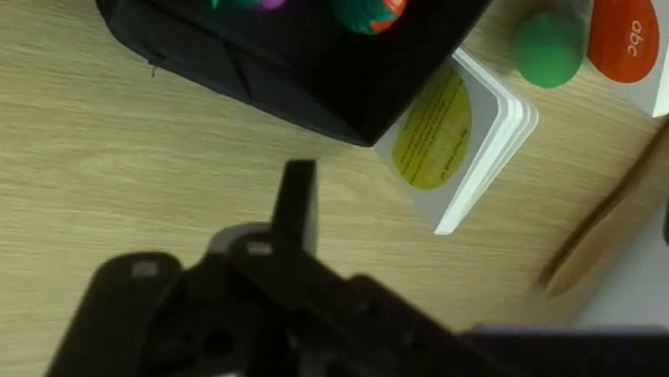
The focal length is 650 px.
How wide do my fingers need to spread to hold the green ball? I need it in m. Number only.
0.047

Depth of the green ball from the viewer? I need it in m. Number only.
0.441

